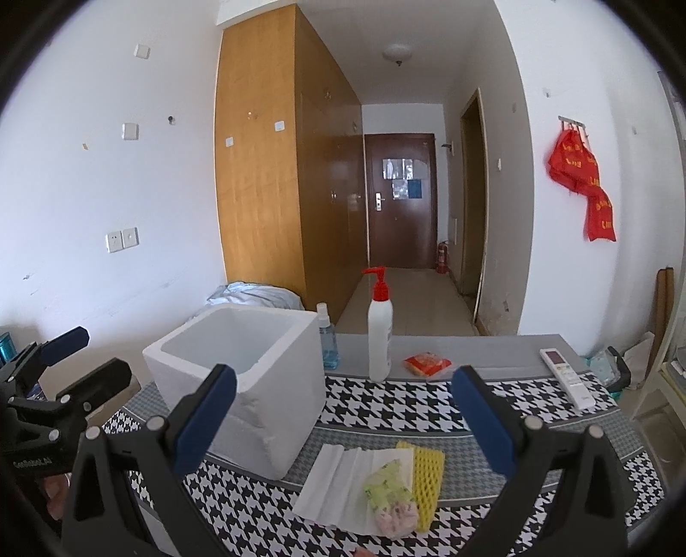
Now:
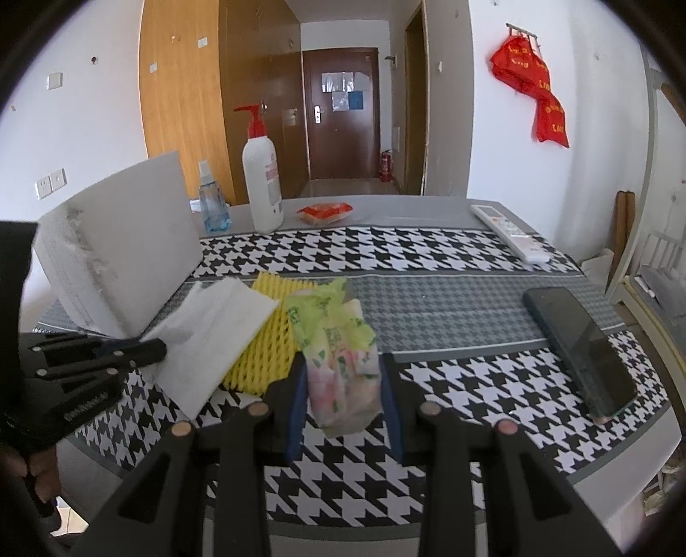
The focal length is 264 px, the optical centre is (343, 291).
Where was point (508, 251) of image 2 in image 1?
[565, 399]
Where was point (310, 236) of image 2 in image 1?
[418, 390]
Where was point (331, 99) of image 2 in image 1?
[391, 186]
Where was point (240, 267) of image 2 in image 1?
[366, 419]
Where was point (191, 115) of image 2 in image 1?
[267, 201]
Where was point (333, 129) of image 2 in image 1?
[393, 217]
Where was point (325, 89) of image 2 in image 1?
[385, 176]
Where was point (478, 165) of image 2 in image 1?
[536, 272]
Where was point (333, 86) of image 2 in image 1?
[393, 173]
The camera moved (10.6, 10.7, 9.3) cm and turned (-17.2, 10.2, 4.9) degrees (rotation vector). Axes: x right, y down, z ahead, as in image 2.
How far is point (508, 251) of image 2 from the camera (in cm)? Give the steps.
Same point in image 1: (565, 399)
Lens distortion: too large to triangulate
Depth by eye: about 31.8 cm
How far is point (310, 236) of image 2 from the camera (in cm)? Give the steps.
Same point in image 1: (418, 390)
Lens distortion: too large to triangulate
Depth by eye: about 36.6 cm
